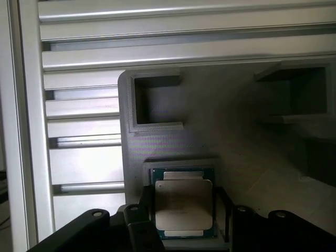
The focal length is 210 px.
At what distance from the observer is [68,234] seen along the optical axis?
0.081 m

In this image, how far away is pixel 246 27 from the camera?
16.4cm

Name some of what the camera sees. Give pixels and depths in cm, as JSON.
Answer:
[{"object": "cpu", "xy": [184, 205], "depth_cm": 14.4}, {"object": "open rectangular pocket", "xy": [155, 102], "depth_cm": 16.1}, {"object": "fixture", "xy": [236, 147], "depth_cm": 16.1}]

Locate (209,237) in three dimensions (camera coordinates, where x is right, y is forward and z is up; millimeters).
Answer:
(31, 152, -81)

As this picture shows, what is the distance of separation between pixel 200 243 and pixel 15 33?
223mm

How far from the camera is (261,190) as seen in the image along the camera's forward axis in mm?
162

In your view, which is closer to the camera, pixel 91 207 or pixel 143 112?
pixel 143 112

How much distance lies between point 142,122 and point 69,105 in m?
0.071

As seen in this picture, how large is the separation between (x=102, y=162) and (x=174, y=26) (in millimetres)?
125

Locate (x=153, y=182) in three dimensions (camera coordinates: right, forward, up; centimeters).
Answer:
(-1.0, 15.0, -3.9)

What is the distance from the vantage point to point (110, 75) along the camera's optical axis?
0.547ft

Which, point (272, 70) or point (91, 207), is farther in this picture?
point (91, 207)

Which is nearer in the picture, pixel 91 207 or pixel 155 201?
pixel 155 201

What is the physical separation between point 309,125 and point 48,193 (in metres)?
0.218

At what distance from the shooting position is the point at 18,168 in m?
0.169

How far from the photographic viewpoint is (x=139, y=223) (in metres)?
0.089

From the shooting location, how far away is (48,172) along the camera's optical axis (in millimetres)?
172

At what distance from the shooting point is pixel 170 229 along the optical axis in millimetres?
146
